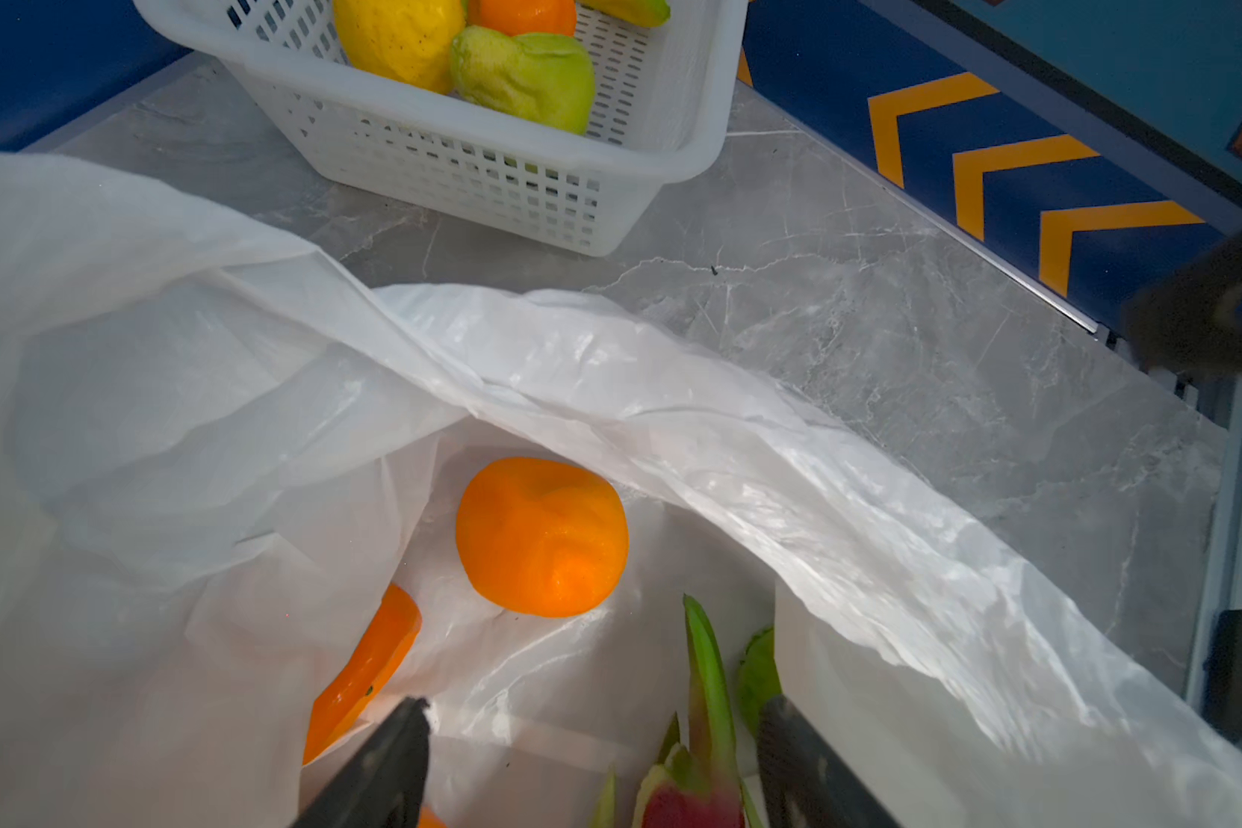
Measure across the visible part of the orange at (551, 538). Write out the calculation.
Physical size ≈ 7.3 cm
Edge pixels: (456, 525), (628, 550)
Size in the image = √((628 - 456)² + (550 - 525)²) = 174 px
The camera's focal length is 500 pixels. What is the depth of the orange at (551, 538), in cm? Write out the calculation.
Distance = focal length × physical size / size in the image = 500 × 7.3 / 174 = 21.0 cm
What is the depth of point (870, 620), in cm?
12.4
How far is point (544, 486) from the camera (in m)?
0.204
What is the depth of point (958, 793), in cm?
14.6
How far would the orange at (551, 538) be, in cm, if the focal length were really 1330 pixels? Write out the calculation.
Distance = focal length × physical size / size in the image = 1330 × 7.3 / 174 = 55.8 cm
